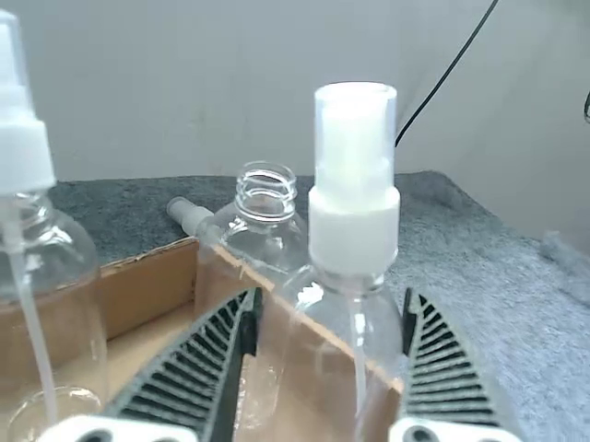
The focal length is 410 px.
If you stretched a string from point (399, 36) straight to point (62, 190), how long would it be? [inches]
I'd say 12 in.
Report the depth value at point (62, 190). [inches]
Roughly 12 in.
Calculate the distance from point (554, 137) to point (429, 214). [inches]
Estimated: 11 in.
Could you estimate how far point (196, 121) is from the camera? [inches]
I'd estimate 13 in.
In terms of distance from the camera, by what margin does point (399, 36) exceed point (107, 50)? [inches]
4 in.
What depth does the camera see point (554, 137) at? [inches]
The depth is 22 in.
